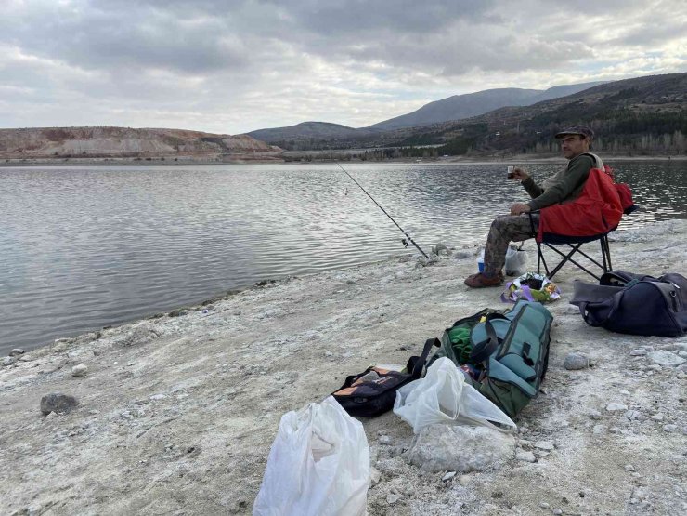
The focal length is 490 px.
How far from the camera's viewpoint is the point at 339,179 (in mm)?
64688

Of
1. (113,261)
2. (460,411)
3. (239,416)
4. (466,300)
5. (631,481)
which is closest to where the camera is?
(631,481)

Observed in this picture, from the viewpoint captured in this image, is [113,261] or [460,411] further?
[113,261]

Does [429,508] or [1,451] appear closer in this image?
[429,508]

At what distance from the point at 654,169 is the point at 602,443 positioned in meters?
66.2

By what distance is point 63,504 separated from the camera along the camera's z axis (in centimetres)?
335

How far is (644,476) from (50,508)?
3.70 m

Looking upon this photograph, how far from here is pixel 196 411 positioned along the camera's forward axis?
4.48 metres

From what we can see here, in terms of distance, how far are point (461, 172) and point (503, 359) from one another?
73.7 m

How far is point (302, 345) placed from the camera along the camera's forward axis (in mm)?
6004

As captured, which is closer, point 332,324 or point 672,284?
point 672,284

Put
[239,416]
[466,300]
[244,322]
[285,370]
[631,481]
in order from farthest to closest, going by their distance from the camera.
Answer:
[244,322]
[466,300]
[285,370]
[239,416]
[631,481]

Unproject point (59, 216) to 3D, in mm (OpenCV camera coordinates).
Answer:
(-15439, -2274, 26734)

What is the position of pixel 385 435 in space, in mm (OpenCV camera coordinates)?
(295, 1240, 3436)

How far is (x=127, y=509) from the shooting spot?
3145 mm

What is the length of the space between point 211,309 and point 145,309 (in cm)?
183

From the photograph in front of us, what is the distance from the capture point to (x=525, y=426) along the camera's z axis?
3.28 m

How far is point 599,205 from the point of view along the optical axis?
5.92 m

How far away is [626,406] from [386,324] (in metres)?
3.28

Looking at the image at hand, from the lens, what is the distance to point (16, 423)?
5.08m

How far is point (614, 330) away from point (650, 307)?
411 mm

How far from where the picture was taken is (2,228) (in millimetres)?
22031

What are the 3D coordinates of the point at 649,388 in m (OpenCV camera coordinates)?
(2.18, 0.93, 3.50)
